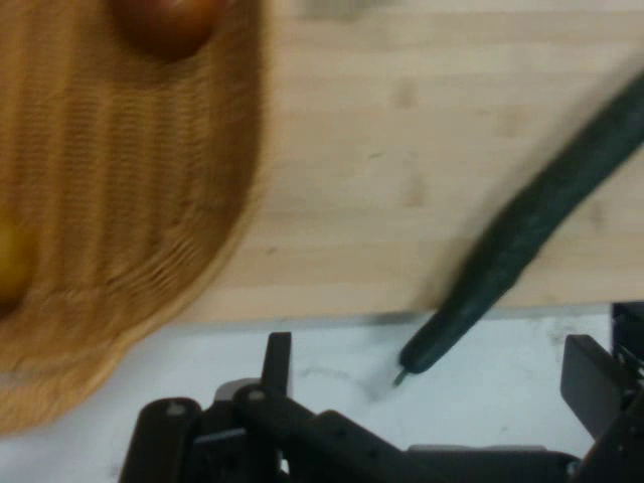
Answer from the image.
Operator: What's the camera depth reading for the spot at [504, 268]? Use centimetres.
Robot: 38.5 centimetres
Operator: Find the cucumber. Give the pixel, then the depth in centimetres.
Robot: [534, 232], 39.1 centimetres
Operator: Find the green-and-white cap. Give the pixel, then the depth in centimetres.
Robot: I don't see a green-and-white cap.
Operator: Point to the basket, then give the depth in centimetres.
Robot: [120, 252], 38.0 centimetres
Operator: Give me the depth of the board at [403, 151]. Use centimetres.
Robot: 42.2 centimetres
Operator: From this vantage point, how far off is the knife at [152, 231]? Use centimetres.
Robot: The camera can't see the knife from here.
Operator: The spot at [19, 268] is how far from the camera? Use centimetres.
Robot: 34.0 centimetres
